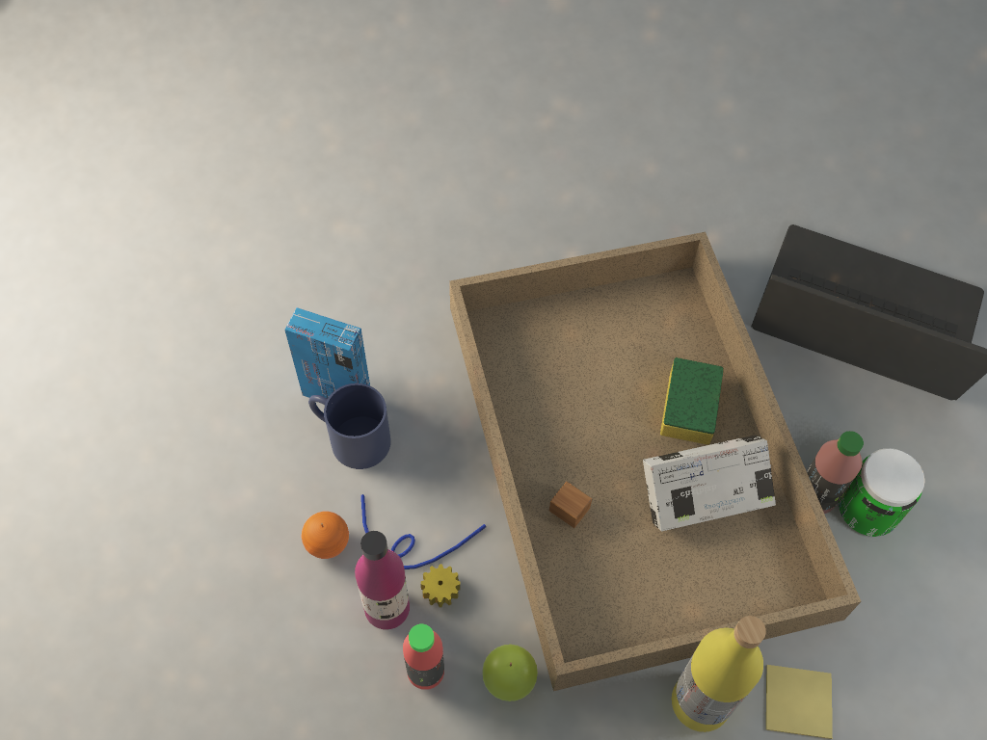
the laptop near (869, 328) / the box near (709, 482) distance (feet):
1
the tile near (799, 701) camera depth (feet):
5
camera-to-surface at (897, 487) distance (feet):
5
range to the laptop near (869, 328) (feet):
5
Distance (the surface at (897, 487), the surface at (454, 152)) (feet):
3
